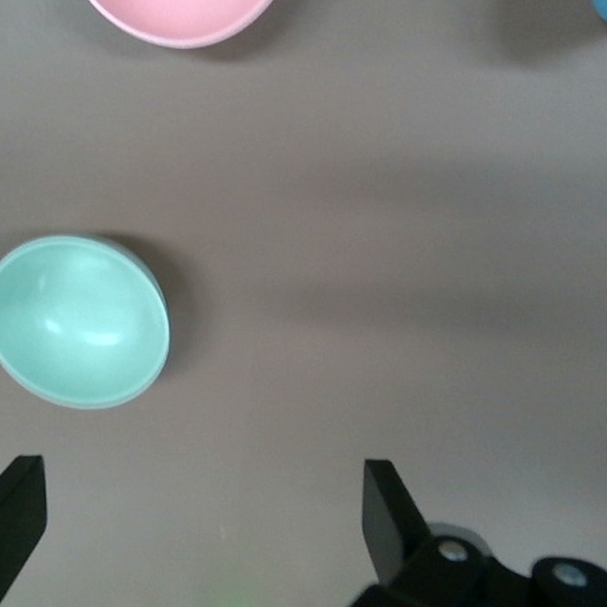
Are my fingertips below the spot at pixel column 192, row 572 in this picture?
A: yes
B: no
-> B
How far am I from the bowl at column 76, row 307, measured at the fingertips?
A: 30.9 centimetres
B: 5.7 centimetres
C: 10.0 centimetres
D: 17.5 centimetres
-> A
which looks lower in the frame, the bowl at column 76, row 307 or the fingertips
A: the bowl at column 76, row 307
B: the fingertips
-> B
